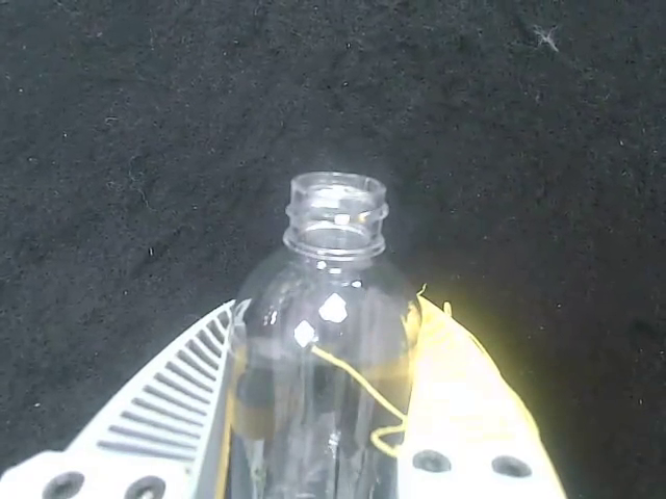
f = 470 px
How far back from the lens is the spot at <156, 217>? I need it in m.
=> 0.199 m
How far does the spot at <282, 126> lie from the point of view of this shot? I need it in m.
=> 0.209 m
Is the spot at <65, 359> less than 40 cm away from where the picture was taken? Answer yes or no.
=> yes
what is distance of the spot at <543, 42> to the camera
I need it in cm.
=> 22.5 cm
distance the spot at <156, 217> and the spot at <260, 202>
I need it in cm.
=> 4.4 cm
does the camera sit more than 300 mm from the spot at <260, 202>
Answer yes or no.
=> no
